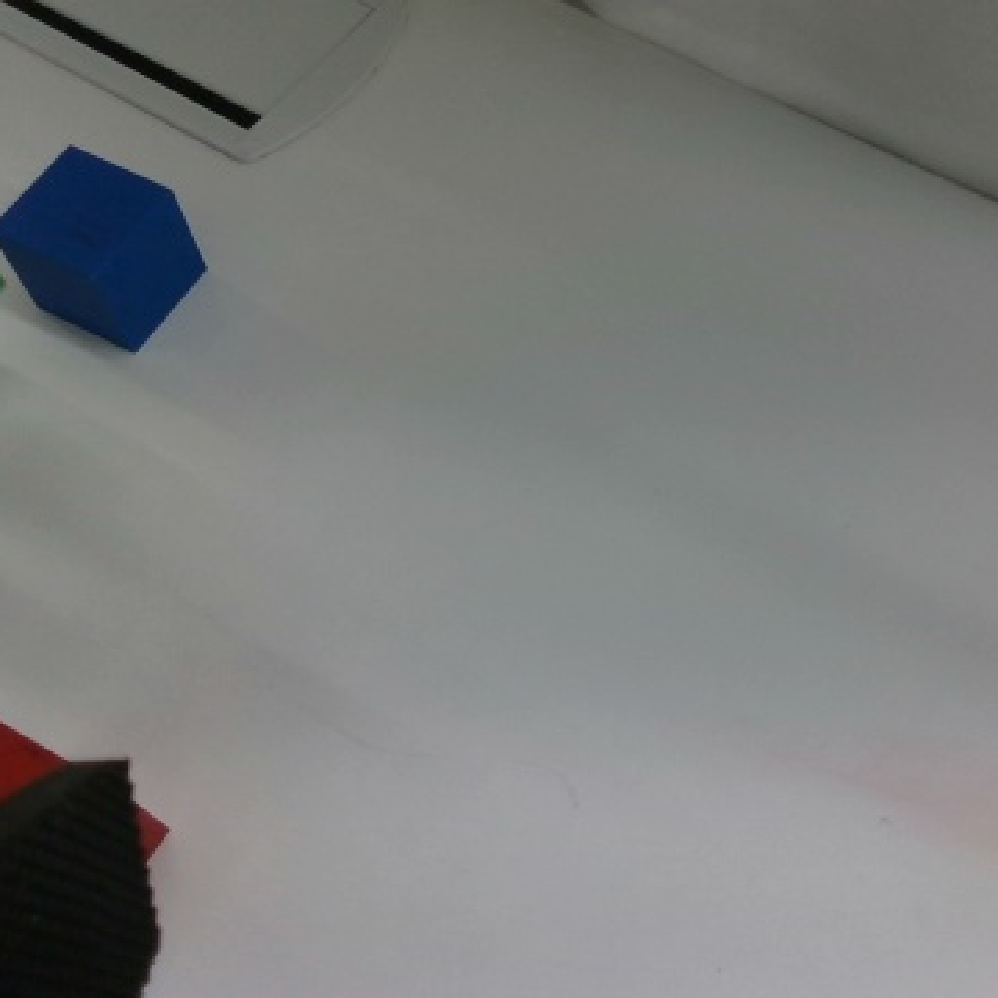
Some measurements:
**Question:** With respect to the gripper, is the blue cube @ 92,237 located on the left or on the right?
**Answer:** left

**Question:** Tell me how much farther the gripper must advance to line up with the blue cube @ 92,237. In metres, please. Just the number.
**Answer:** 0.384

